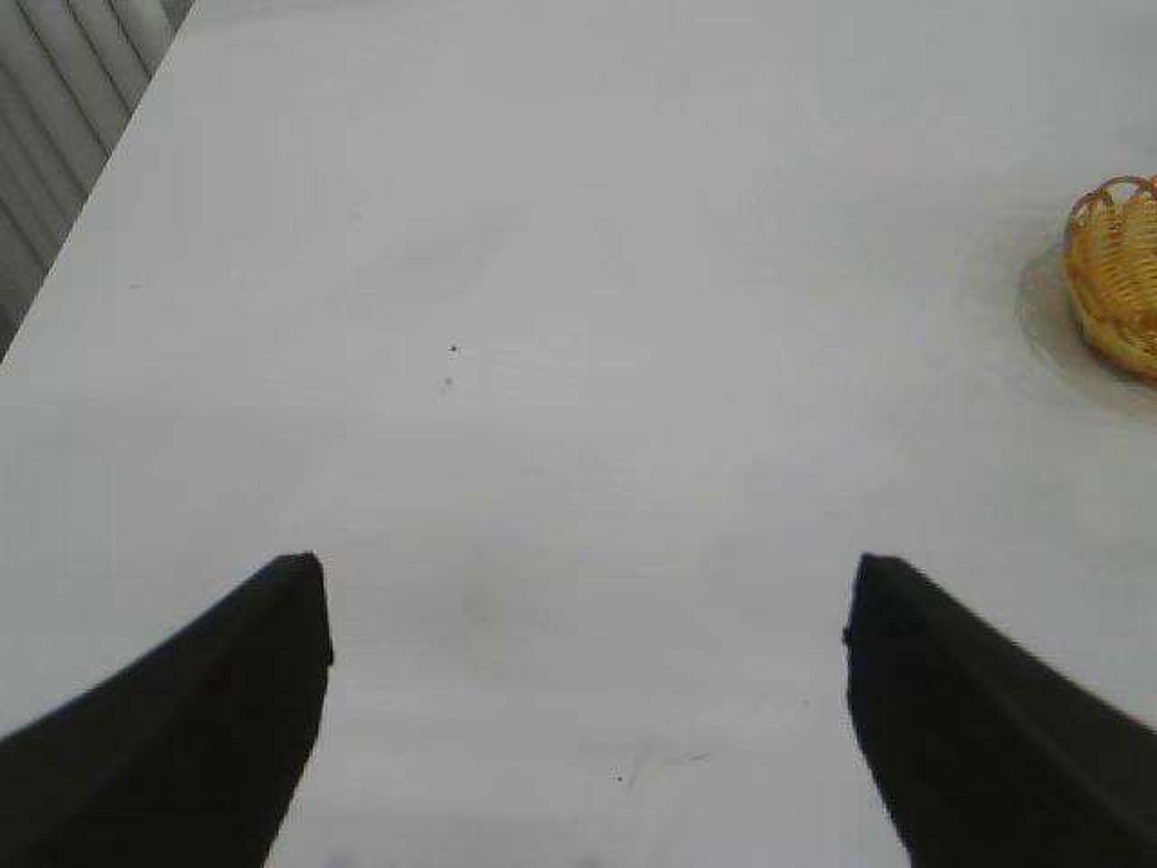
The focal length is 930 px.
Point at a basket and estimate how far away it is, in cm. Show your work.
Location: (1119, 272)
Edges: (1108, 181), (1108, 362)
Apparent size = 362 − 181 = 181 px
Actual size ≈ 8.1 cm
Depth = focal length × actual size / apparent size = 930 × 8.1 / 181 = 41.6 cm
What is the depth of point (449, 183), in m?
0.483
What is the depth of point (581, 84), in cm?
53.6
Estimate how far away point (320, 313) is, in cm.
42.9
